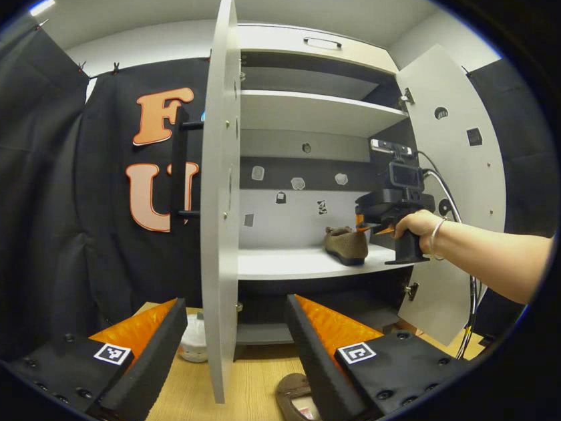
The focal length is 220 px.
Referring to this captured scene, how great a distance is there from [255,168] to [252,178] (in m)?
0.040

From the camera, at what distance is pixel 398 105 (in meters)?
0.557

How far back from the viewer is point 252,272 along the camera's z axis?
447mm

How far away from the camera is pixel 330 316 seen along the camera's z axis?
0.118 metres

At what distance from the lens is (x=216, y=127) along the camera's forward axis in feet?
0.531

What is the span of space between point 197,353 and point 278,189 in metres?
0.678

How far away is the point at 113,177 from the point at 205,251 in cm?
96.9

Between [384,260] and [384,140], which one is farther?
[384,140]

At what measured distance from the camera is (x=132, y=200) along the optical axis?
0.803 meters

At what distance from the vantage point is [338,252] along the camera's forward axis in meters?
0.540

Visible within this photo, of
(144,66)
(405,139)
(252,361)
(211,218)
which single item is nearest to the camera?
(211,218)

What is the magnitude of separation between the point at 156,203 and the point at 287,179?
579 millimetres

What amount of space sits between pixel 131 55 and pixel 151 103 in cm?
64.0

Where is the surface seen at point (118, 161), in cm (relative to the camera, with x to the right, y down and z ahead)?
(-75.7, -26.4, 77.3)

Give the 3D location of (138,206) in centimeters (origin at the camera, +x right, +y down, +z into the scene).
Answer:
(-63.7, -1.3, 81.3)

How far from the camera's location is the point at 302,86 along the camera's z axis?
2.258 feet

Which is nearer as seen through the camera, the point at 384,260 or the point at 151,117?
the point at 384,260

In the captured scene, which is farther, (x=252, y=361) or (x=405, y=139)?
(x=405, y=139)

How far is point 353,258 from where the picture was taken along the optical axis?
495 millimetres

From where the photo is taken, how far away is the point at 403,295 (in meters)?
0.538

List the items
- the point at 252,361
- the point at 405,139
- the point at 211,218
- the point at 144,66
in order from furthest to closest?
the point at 144,66 > the point at 405,139 > the point at 252,361 > the point at 211,218

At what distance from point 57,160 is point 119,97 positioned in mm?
514

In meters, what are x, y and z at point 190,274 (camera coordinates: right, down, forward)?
(-0.410, 0.349, 0.897)
